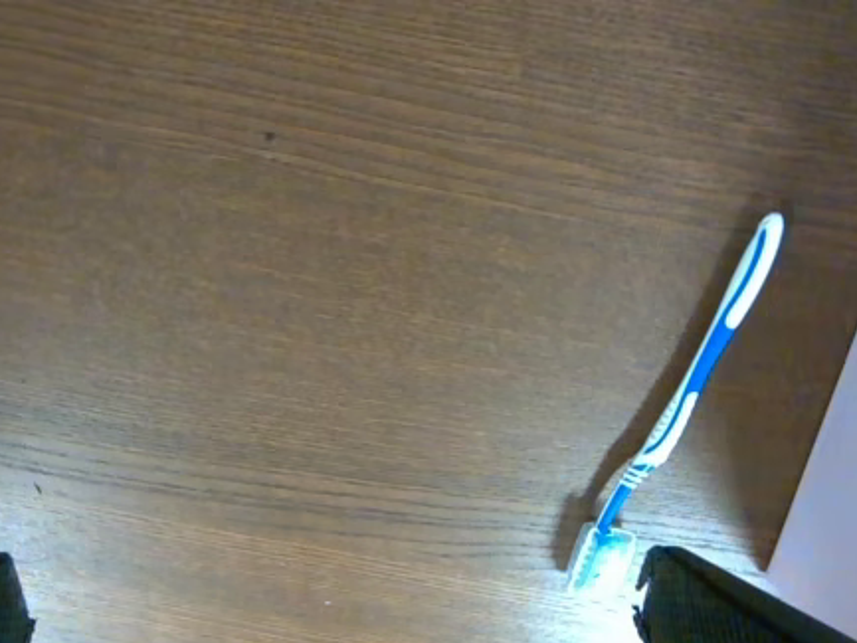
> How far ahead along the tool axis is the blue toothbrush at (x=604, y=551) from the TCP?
15.8 cm.
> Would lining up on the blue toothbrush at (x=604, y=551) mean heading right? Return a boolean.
True
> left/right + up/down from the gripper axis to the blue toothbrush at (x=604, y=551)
Right 12.3 cm, down 14.0 cm.
